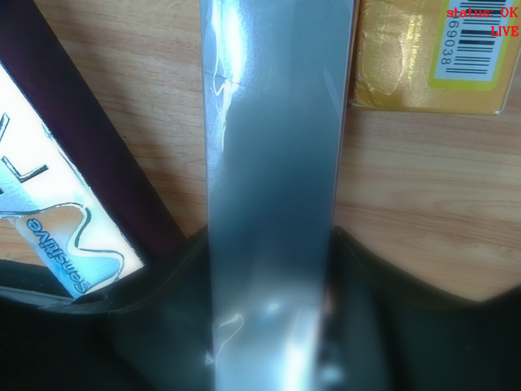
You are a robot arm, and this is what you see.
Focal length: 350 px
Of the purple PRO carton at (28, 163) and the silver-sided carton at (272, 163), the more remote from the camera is the purple PRO carton.
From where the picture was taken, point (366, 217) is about 168 mm away.
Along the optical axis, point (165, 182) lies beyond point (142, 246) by 25 mm.
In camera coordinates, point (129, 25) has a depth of 145 mm.
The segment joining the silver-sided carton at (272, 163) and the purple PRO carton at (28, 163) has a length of 93 mm.
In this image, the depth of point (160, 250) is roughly 158 mm.
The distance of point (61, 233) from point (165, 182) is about 49 mm.
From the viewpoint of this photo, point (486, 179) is 154 mm away.
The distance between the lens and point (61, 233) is 145 mm.
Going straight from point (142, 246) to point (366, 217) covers 104 mm.
